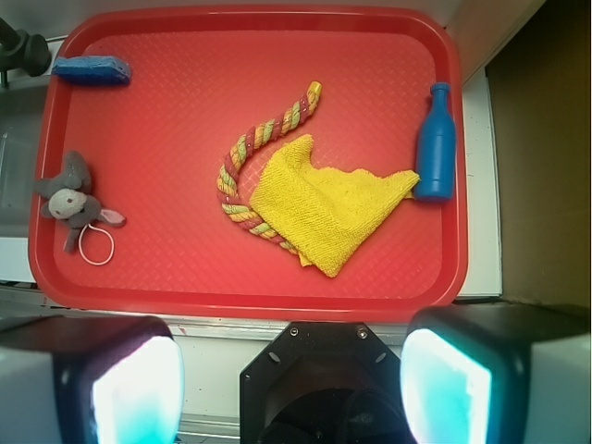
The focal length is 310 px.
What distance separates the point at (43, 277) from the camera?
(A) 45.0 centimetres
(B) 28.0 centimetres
B
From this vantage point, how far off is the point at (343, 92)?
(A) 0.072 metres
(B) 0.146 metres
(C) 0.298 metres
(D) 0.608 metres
C
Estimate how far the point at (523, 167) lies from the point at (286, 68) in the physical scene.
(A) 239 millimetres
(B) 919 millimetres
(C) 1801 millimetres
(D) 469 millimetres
A
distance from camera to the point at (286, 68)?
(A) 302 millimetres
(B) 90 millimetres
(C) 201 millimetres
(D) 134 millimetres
A
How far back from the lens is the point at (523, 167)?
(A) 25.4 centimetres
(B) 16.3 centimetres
A
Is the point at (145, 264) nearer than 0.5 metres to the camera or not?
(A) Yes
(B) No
A
